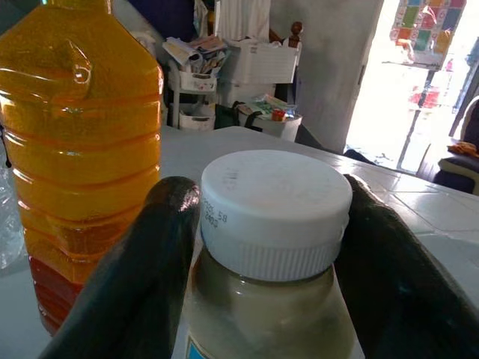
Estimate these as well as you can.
Input: The jar at (265, 298) is how far from the camera? I need it in cm.
Output: 6.8 centimetres
Input: What's the actual width across the white cap at (275, 206)? I need it in cm.
Output: 3.4 centimetres
Input: How far from the orange bottle at (80, 85) is the white cap at (275, 206)? I need it in cm.
Output: 8.7 centimetres
Input: which one closer to camera, the white cap at (275, 206) or the orange bottle at (80, 85)?
Output: the white cap
